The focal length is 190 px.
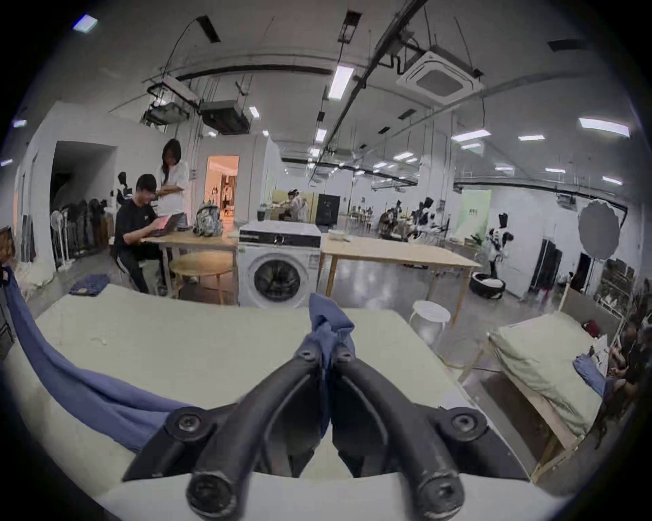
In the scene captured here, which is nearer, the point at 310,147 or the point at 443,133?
the point at 443,133

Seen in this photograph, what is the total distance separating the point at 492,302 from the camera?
262.3cm

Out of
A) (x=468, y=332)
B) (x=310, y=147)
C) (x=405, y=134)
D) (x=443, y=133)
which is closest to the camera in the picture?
(x=468, y=332)

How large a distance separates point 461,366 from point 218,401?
1.83 meters

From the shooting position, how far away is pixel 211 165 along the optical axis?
5518mm

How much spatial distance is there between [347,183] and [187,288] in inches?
298.52

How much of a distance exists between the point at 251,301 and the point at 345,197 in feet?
24.71

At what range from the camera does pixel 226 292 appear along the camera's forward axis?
2026 mm

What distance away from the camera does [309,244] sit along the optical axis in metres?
1.34

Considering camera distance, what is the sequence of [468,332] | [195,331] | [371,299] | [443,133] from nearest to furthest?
[195,331] < [468,332] < [371,299] < [443,133]

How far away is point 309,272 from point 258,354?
0.86 meters

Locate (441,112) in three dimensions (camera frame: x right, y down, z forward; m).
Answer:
(3.203, -4.117, 3.669)

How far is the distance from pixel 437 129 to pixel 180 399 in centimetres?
793.3

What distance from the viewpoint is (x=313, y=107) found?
6344 millimetres

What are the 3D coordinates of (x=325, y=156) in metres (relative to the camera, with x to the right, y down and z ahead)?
(-0.005, -4.689, 7.873)

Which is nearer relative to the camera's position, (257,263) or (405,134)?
(257,263)

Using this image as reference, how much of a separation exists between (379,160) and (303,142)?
3.61 m

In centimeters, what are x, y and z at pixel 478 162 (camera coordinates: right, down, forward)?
(695.0, -448.6, 623.4)

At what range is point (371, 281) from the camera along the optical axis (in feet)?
10.45

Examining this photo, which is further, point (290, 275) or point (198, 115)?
point (198, 115)

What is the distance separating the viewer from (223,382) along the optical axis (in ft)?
1.48

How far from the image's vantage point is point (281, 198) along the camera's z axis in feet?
23.80

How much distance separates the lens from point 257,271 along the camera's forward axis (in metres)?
1.36
